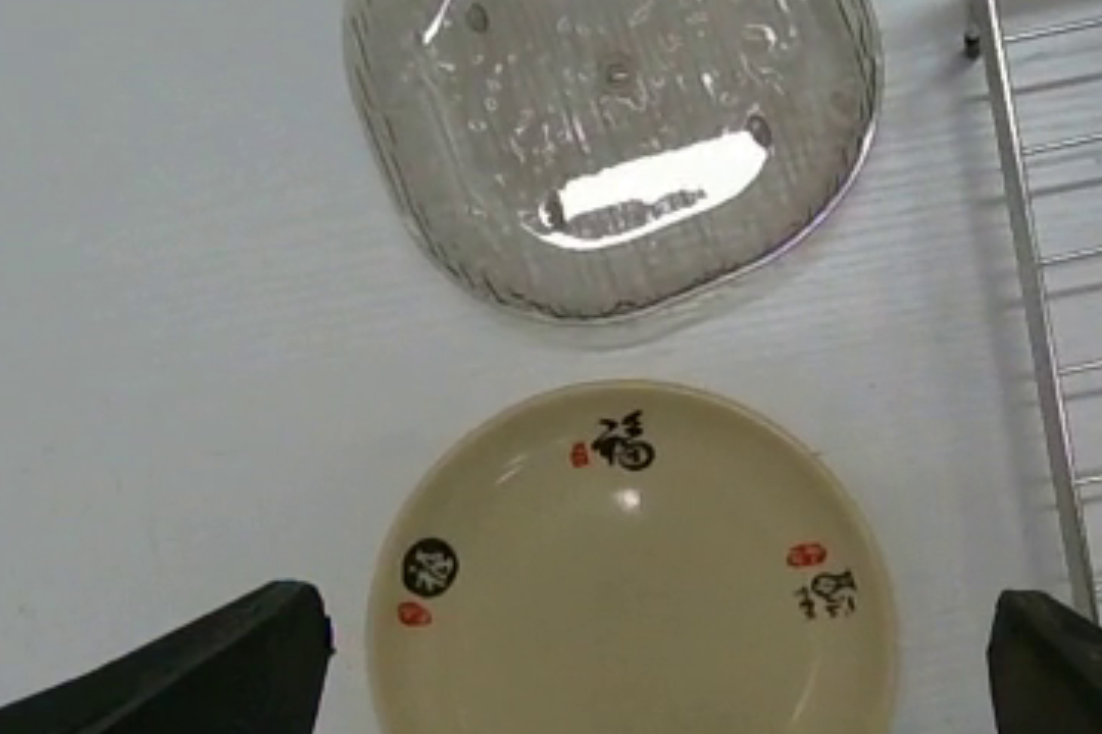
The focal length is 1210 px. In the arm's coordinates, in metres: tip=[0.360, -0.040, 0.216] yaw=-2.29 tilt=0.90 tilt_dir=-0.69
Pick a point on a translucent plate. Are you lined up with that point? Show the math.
Translucent plate: pixel (610, 32)
Going straight down, the gripper lands at: (708, 545)
Offset right in the image ≈ -0.029 m
Offset up in the image ≈ 0.150 m
Image right, in the arm's axes = (cos(yaw), sin(yaw)) = (cos(-2.29), sin(-2.29)) = (-0.659, -0.752)
Image up, in the arm's axes = (-sin(yaw), cos(yaw)) = (0.752, -0.659)
Move = offset right × image right + offset up × image up = -0.029 × (-0.659, -0.752) + 0.150 × (0.752, -0.659) = (0.132, -0.077) m
New position = tip + move = (0.360, -0.040) + (0.132, -0.077) = (0.492, -0.117) m
Distance to move = √(0.132² + (-0.077)²) = 0.153 m
Lined up (within 0.02 m)? 0.153 ≥ 0.02, so no
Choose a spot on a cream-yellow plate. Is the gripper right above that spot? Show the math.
Cream-yellow plate: pixel (632, 604)
Going straight down, the gripper lands at: (708, 545)
Offset right in the image ≈ -0.022 m
Offset up in the image ≈ -0.017 m
Image right, in the arm's axes = (cos(yaw), sin(yaw)) = (cos(-2.29), sin(-2.29)) = (-0.659, -0.752)
Image up, in the arm's axes = (-sin(yaw), cos(yaw)) = (0.752, -0.659)
Move = offset right × image right + offset up × image up = -0.022 × (-0.659, -0.752) + (-0.017) × (0.752, -0.659) = (0.002, 0.028) m
New position = tip + move = (0.360, -0.040) + (0.002, 0.028) = (0.362, -0.012) m
Distance to move = √(0.002² + 0.028²) = 0.028 m
Lined up (within 0.02 m)? 0.028 ≥ 0.02, so no
